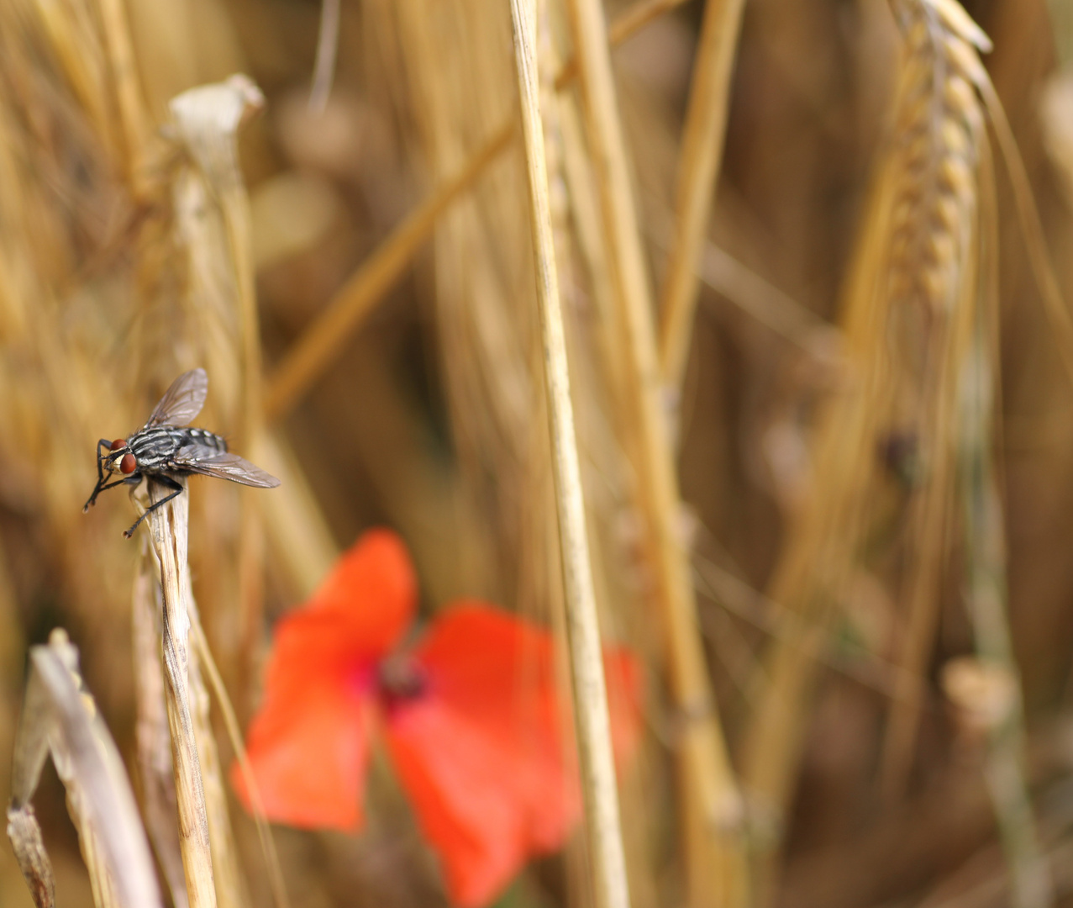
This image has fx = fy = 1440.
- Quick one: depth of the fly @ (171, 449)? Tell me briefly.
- Roughly 11.0 cm from the viewpoint.
